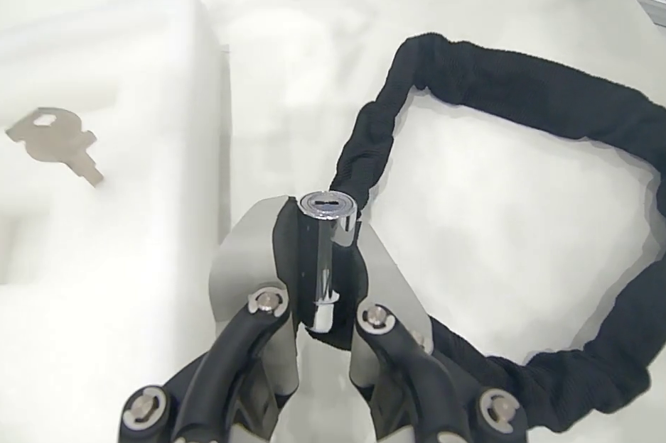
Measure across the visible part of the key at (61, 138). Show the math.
Real size ≈ 2.3 cm
Edge pixels: (51, 163), (73, 113)
Apparent size = sqrt((73 - 51)^2 + (163 - 113)^2) = 55 px
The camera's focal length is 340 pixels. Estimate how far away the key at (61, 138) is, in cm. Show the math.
Distance from the camera = focal length * real size / apparent size = 340 * 2.3 / 55 = 14.2 cm
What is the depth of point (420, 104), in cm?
20.6
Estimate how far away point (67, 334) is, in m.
0.14
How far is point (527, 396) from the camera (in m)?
0.13
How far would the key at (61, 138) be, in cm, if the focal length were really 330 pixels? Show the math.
Distance from the camera = focal length * real size / apparent size = 330 * 2.3 / 55 = 13.8 cm
